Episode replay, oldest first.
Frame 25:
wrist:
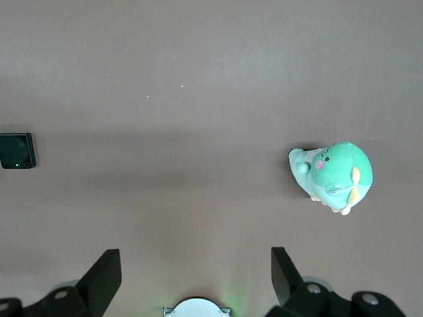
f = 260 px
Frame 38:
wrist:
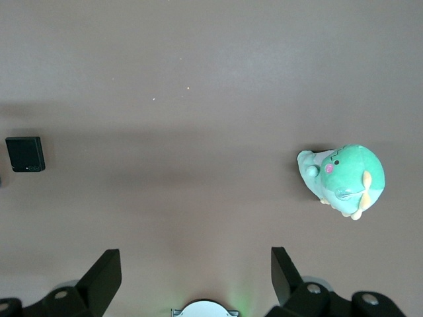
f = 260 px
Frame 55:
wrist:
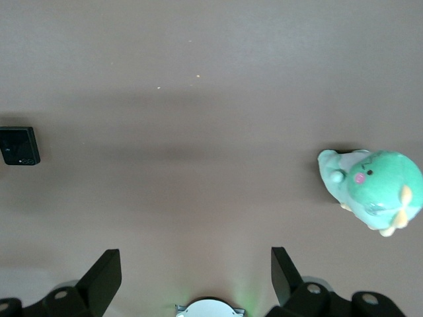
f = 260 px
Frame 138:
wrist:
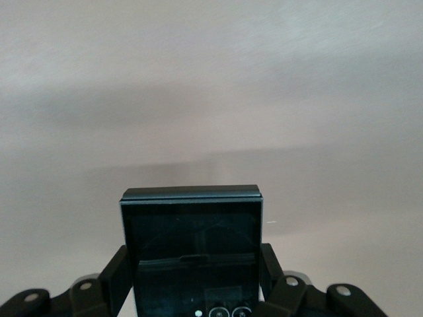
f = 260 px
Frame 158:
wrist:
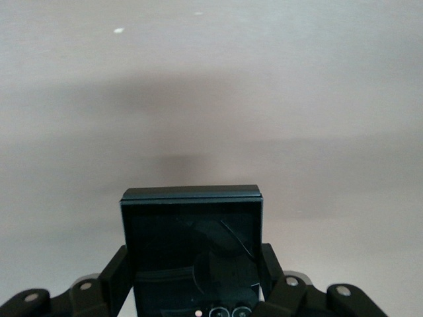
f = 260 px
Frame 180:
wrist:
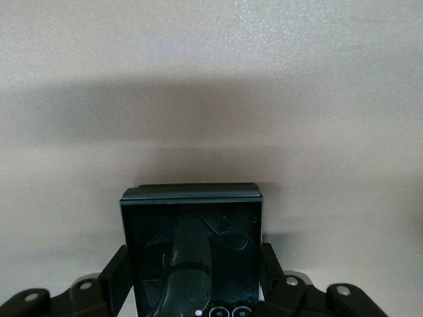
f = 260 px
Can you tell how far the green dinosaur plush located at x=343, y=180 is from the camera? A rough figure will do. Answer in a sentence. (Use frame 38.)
Along the camera's viewing axis, the green dinosaur plush located at x=343, y=180 is 43 cm out.
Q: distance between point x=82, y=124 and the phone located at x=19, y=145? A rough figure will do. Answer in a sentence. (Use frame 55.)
The estimated distance from the phone located at x=19, y=145 to point x=82, y=124 is 15 cm.
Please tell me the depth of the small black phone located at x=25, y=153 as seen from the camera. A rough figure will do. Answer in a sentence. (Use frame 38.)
The small black phone located at x=25, y=153 has a depth from the camera of 59 cm.
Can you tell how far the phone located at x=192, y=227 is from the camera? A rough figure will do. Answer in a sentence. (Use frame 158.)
Measured from the camera, the phone located at x=192, y=227 is 13 cm away.
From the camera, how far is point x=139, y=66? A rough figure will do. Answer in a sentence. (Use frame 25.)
The distance from the camera to point x=139, y=66 is 55 cm.
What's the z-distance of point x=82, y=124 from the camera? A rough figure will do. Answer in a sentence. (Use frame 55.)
The z-distance from the camera to point x=82, y=124 is 53 cm.
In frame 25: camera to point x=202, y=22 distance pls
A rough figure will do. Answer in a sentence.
Looking through the camera, point x=202, y=22 is about 53 cm away.
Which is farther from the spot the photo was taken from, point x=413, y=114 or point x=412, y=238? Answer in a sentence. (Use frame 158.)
Out of point x=413, y=114 and point x=412, y=238, the one further from the camera is point x=412, y=238.
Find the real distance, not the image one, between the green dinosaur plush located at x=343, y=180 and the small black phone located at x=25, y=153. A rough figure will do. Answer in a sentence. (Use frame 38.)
The real-world distance between the green dinosaur plush located at x=343, y=180 and the small black phone located at x=25, y=153 is approximately 68 cm.
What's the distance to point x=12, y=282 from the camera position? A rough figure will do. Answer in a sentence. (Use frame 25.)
Point x=12, y=282 has a depth from the camera of 69 cm.
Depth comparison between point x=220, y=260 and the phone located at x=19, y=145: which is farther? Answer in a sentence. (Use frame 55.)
Of point x=220, y=260 and the phone located at x=19, y=145, the one farther from the camera is point x=220, y=260.
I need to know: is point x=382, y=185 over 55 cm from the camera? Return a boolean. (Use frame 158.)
false
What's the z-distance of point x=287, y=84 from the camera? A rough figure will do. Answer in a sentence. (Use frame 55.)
Point x=287, y=84 has a depth from the camera of 48 cm.
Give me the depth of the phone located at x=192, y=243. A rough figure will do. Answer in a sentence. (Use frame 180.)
The distance from the camera to the phone located at x=192, y=243 is 13 cm.
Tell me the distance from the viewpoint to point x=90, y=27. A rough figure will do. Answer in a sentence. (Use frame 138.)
Point x=90, y=27 lies at roughly 17 cm from the camera.
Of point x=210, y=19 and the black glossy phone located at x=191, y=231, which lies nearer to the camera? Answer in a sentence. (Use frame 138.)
Of the two, point x=210, y=19 and the black glossy phone located at x=191, y=231, the one nearest the camera is the black glossy phone located at x=191, y=231.
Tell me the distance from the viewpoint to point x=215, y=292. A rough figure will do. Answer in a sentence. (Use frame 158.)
Relative to the camera, point x=215, y=292 sits at a depth of 14 cm.
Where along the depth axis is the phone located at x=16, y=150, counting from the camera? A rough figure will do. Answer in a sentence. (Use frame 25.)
From where the picture was taken, the phone located at x=16, y=150 is about 58 cm away.
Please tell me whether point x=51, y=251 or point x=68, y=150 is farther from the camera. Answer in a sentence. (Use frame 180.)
Comparing point x=68, y=150 and point x=51, y=251, the more distant object is point x=51, y=251.
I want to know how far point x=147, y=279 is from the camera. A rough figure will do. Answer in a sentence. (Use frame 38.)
Along the camera's viewing axis, point x=147, y=279 is 69 cm out.
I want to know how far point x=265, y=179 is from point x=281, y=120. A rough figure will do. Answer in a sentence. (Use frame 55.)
Point x=265, y=179 and point x=281, y=120 are 13 cm apart.
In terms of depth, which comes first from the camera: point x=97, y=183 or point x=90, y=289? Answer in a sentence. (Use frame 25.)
Of point x=90, y=289 and point x=97, y=183, the one nearer the lens is point x=90, y=289.
